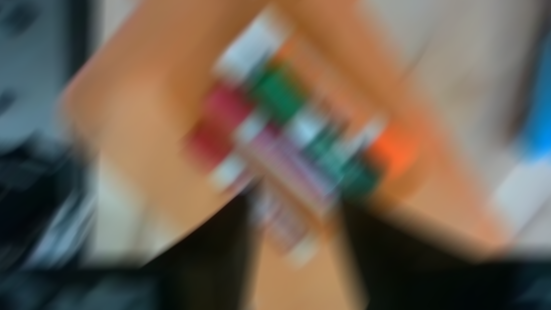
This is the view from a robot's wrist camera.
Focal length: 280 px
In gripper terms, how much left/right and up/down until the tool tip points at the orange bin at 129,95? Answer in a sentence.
For the TCP to aim directly at the orange bin at 129,95, the required in-plane correction is 10.4 cm to the left and 2.8 cm up.

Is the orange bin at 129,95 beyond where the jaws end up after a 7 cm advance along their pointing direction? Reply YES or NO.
YES

